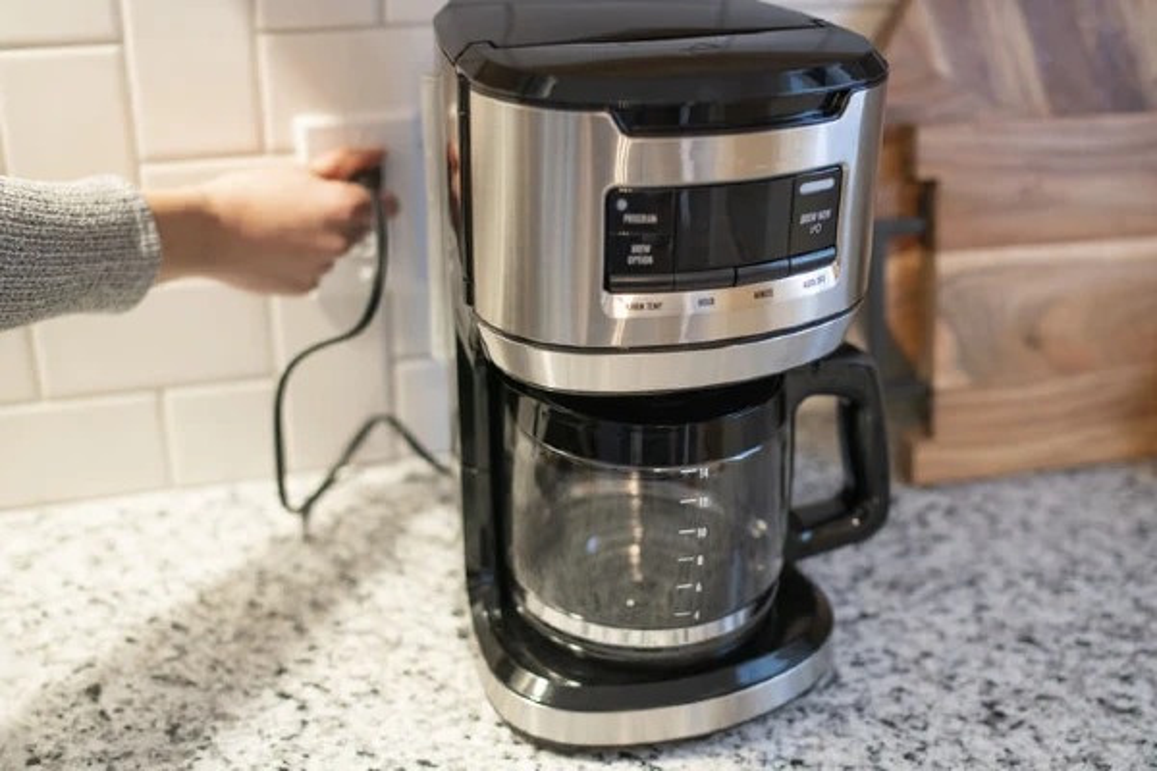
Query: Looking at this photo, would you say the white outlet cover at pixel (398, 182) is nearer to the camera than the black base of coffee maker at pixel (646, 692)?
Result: No
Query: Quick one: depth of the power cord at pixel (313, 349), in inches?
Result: Its depth is about 46.2 in.
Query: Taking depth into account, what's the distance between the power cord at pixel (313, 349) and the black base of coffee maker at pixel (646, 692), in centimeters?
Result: Best guess: 32.4 cm.
